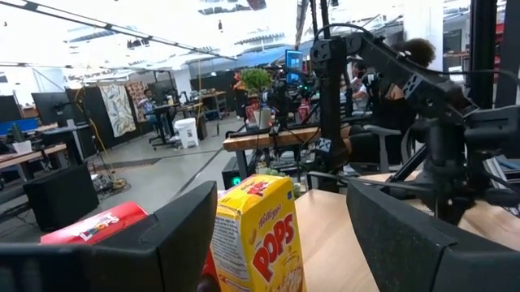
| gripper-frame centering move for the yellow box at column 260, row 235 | Left by 1.1 centimeters; down by 7.5 centimeters |
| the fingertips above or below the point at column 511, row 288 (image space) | Above |
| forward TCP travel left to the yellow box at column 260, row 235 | 6.8 centimeters |
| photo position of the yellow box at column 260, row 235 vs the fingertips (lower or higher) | Lower |
